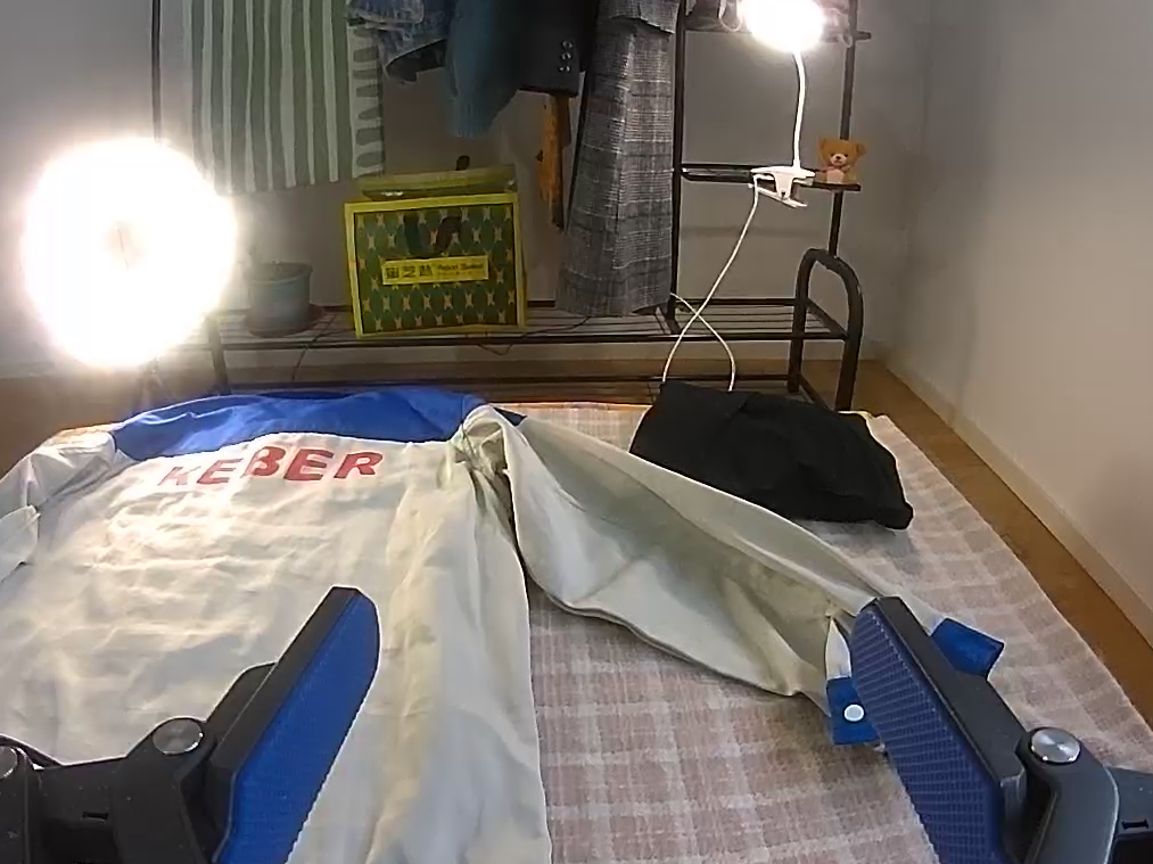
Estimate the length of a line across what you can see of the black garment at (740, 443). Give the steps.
Physical size ≈ 28.6 cm
Edges: (643, 418), (901, 486)
Apparent size = √((901 - 643)² + (486 - 418)²) = 267 px
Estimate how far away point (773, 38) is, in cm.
102.1
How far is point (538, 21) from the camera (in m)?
0.978
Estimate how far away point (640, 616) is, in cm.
51.3
